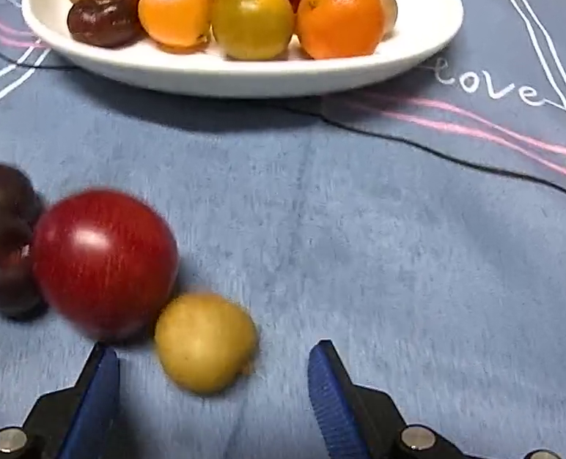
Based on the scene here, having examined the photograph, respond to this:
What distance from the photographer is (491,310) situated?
14.1 centimetres

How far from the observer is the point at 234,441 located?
111 millimetres

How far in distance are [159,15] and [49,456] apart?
0.632 feet

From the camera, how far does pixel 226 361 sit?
0.355ft

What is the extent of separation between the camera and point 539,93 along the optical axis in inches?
8.68

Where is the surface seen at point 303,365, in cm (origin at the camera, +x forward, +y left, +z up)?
(12.6, -0.7, -3.9)

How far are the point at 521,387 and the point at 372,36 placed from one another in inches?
6.05

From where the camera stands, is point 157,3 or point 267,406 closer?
point 267,406

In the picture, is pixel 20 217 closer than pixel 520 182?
Yes

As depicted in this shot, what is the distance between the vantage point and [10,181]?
0.447 ft

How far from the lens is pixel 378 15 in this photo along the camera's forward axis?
0.184 m

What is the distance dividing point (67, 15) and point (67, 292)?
17.1 centimetres

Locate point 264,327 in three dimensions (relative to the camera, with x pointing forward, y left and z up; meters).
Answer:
(0.132, 0.005, -0.029)

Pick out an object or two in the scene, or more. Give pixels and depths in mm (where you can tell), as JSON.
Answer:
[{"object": "thin dark cable", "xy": [528, 176]}, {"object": "small yellow fruit", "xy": [206, 341], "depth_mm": 107}, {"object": "white plate", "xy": [428, 10], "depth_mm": 233}, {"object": "red fruit", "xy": [105, 263], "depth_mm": 103}]

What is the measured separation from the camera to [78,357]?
0.396 ft

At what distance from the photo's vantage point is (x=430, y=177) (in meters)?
0.175

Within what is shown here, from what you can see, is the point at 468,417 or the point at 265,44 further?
the point at 265,44

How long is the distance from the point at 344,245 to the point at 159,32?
136mm
